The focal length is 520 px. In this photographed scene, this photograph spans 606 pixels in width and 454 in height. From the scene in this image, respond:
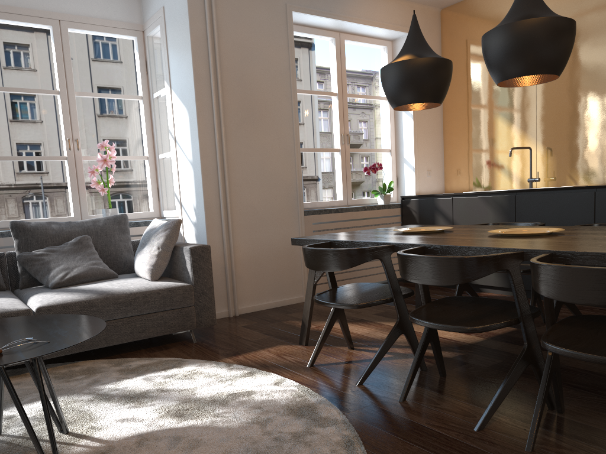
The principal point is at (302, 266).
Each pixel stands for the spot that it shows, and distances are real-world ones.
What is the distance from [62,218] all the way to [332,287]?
104 inches

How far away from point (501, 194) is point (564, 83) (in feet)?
3.80

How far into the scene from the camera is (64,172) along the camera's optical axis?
2046 inches

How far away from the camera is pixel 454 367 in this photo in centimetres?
273

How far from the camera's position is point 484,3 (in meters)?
5.03

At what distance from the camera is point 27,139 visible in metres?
50.8

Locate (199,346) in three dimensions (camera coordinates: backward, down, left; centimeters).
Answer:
(-343, 52, 68)

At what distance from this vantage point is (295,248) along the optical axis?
461 cm

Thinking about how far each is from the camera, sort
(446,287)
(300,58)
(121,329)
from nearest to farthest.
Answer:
(121,329), (446,287), (300,58)

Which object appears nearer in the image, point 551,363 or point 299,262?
point 551,363

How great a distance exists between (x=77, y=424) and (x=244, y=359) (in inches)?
41.0

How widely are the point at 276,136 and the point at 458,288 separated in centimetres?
197

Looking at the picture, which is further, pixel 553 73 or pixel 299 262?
pixel 299 262

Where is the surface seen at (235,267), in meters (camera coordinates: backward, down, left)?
(-4.24, 0.01, 0.55)

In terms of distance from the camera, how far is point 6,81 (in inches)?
1956

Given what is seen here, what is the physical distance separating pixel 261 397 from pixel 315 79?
52784 millimetres

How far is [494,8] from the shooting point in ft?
16.3

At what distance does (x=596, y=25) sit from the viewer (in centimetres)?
425

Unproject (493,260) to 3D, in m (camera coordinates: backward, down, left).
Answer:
(-1.94, -0.02, -0.71)

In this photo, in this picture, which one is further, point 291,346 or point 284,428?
point 291,346

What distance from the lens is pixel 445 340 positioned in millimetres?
3220

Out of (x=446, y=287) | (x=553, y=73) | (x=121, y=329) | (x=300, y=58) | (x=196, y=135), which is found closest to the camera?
(x=553, y=73)

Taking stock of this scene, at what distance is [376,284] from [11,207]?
5614 centimetres
